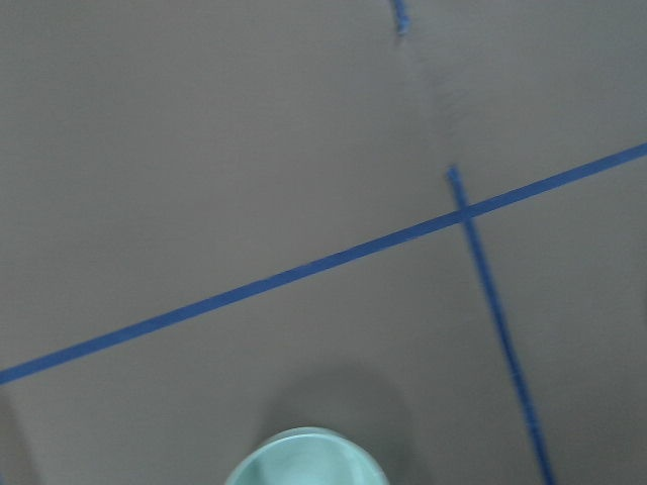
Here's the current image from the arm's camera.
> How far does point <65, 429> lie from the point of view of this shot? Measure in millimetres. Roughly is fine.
356
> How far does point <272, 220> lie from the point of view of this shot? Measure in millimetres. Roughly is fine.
374
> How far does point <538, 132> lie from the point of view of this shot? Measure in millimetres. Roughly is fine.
396
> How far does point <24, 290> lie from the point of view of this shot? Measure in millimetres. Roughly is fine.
356
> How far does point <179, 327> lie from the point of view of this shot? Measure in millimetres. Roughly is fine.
365
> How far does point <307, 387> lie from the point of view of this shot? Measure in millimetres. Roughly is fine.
372
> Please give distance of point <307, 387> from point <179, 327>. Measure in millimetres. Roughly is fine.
111
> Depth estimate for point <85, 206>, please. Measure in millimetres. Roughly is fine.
362
